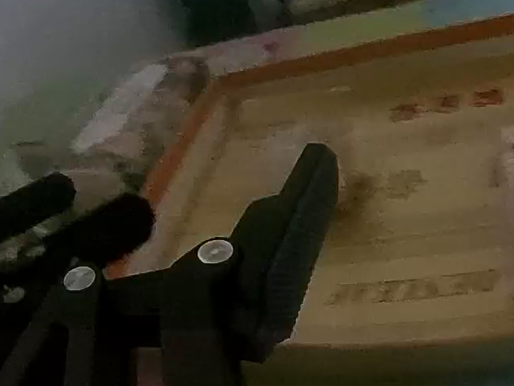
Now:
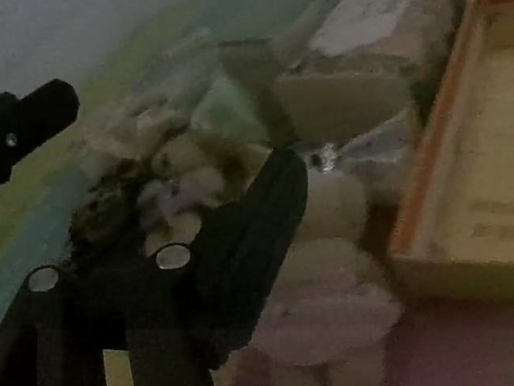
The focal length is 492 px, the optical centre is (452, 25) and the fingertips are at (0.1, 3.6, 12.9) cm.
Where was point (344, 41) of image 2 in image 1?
[89, 139]
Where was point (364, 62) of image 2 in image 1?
[94, 160]
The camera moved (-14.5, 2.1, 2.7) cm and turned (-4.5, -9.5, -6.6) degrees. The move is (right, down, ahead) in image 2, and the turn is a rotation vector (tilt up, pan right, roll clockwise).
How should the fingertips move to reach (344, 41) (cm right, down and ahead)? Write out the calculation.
Same point in image 1: (89, 139)
Lens distortion: too large to triangulate
Estimated depth ~ 27.9 cm
Right of the camera = (x - centre x) * depth / focal length = (344 - 452) * 27.9 / 492 = -6.1 cm
Down from the camera = (y - centre y) * depth / focal length = (41 - 25) * 27.9 / 492 = 0.9 cm
Offset = (right, down, depth) - fingertips = (-6.1, 0.9, 27.9) - (0.1, 3.6, 12.9) = (-6.2, -2.7, 15.0) cm
Between the fingers? no
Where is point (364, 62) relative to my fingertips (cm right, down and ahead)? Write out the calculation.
Same point in image 1: (94, 160)
Lens distortion: too large to triangulate
Estimated depth ~ 25.7 cm
Right of the camera = (x - centre x) * depth / focal length = (364 - 452) * 25.7 / 492 = -4.6 cm
Down from the camera = (y - centre y) * depth / focal length = (62 - 25) * 25.7 / 492 = 1.9 cm
Offset = (right, down, depth) - fingertips = (-4.6, 1.9, 25.7) - (0.1, 3.6, 12.9) = (-4.7, -1.7, 12.8) cm
Between the fingers? no
